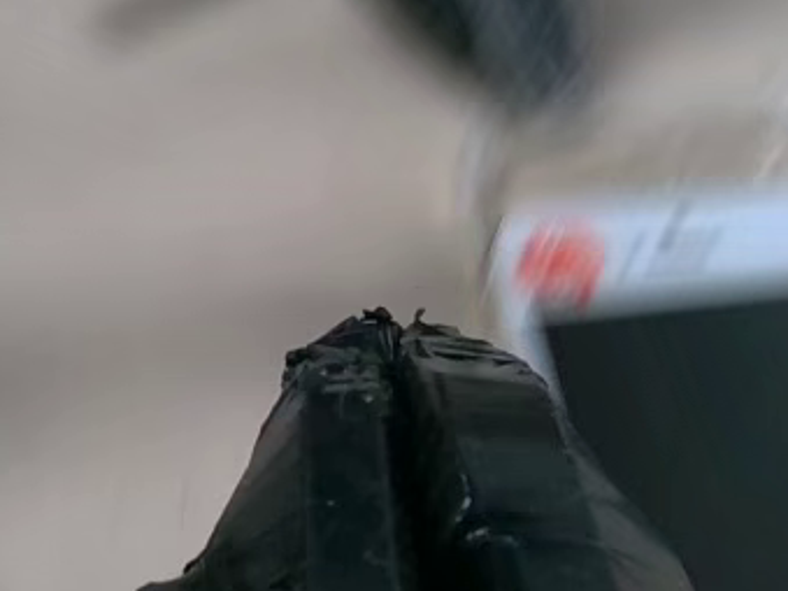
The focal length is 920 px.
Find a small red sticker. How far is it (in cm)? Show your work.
Location: (563, 259)
Edge pixels: (522, 253), (600, 269)
Size in pixels = √((600 - 522)² + (269 - 253)²) = 80 px
Actual size ≈ 1.2 cm
Distance = focal length × actual size / size in pixels = 920 × 1.2 / 80 = 13.8 cm
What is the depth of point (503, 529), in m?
0.062
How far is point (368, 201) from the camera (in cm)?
15.5
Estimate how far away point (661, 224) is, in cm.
14.8
